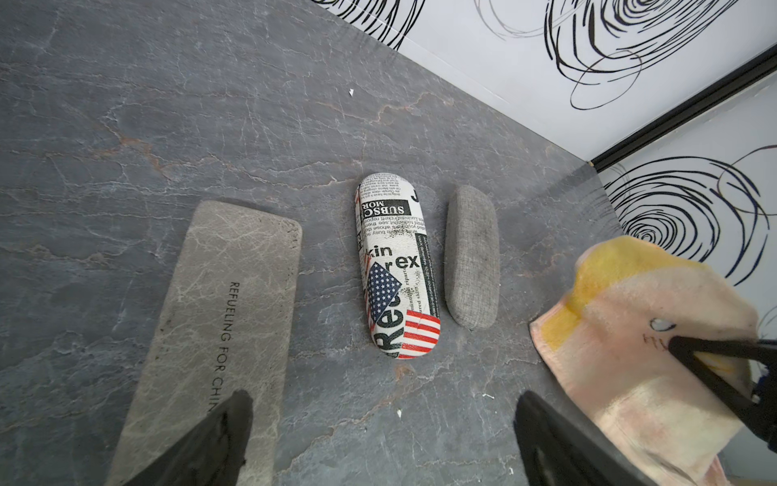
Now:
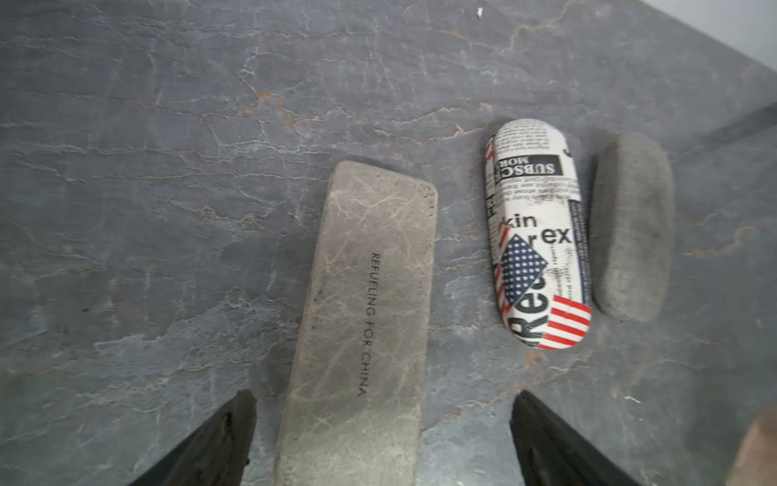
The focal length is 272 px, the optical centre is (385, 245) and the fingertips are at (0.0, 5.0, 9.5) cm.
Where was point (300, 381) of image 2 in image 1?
[134, 415]
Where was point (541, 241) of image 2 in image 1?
[395, 266]
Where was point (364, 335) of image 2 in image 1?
[217, 360]
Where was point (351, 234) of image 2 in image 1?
[208, 265]
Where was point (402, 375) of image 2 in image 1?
[258, 395]
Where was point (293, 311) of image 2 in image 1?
[144, 351]
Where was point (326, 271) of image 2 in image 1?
[177, 301]
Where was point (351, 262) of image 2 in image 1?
[206, 291]
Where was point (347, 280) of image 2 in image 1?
[200, 308]
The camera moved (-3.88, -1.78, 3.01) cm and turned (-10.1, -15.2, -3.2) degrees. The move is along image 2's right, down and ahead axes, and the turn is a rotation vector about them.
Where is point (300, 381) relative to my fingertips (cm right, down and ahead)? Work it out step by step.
Match in image 1: (134, 415)
Lens distortion: small
Without the rotation = (134, 415) rotated by (10.1, 15.2, 3.2) degrees = (250, 324)
Disparity in y = 324 - 381 = -57 px
Pixels from centre = 324 - 245 = 79 px
Depth = (focal length * move down - pixels from centre * move ahead) / disparity = (272 * (-1.78) - 79 * 3.01) / (-57) = (-484.16 - 237.79) / (-57) = -721.95 / (-57) = 12.7 cm
Right of the camera: about -4.0 cm
Down from the camera: about 5.9 cm
From the fingertips = (right, down, depth) - fingertips = (-4.0, 5.9, 12.7) - (0.0, 5.0, 9.5) = (-4.0, 0.9, 3.2) cm
Between the fingers? no
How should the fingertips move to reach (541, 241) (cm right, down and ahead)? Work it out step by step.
Match in image 1: (395, 266)
Lens distortion: small
Without the rotation = (395, 266) rotated by (10.1, 15.2, 3.2) degrees = (470, 220)
Disparity in x = 470 - 541 = -71 px
Pixels from centre = 470 - 385 = 85 px
Depth = (focal length * move right - pixels from centre * move ahead) / disparity = (272 * (-3.88) - 85 * 3.01) / (-71) = (-1055.36 - 255.85) / (-71) = -1311.21 / (-71) = 18.5 cm
Right of the camera = (x - centre x) * depth / focal length = (541 - 385) * 18.5 / 272 = 10.6 cm
Down from the camera = (y - centre y) * depth / focal length = (241 - 245) * 18.5 / 272 = -0.3 cm
From the fingertips = (right, down, depth) - fingertips = (10.6, -0.3, 18.5) - (0.0, 5.0, 9.5) = (10.6, -5.3, 9.0) cm
Between the fingers? no
